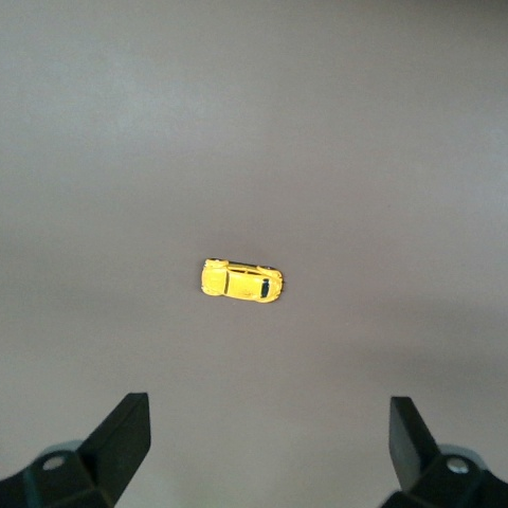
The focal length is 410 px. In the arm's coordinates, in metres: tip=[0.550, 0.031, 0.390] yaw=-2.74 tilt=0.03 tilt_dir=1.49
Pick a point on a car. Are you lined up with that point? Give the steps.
Car: pixel (241, 279)
Spot straight below the gripper: (293, 258)
Gap right in the picture ≈ -0.065 m
Gap up in the picture ≈ -0.021 m
Picture right, in the arm's axes = (cos(yaw), sin(yaw)) = (cos(-2.74), sin(-2.74)) = (-0.920, -0.391)
Picture up, in the arm's axes = (-sin(yaw), cos(yaw)) = (0.391, -0.920)
Move = gap right · picture right + gap up · picture up = -0.065 · (-0.920, -0.391) + (-0.021) · (0.391, -0.920) = (0.052, 0.045) m
New position = tip + move = (0.550, 0.031) + (0.052, 0.045) = (0.602, 0.076) m
Distance to move = √(0.052² + 0.045²) = 0.069 m
Lined up (within 0.02 m)? 0.069 ≥ 0.02, so no
